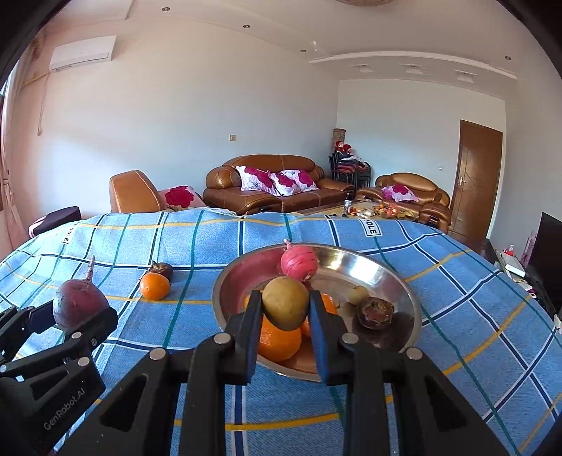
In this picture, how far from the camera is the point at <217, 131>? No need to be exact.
around 2.4 m
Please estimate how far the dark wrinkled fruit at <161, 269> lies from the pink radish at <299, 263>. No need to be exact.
around 0.2 m
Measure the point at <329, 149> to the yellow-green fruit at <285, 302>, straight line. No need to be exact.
around 4.6 m
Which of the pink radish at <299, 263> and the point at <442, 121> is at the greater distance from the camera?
the point at <442, 121>
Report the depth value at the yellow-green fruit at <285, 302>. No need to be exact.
around 0.1 m
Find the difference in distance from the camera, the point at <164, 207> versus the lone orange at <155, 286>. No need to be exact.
around 0.9 m
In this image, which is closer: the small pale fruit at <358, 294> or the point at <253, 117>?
the small pale fruit at <358, 294>
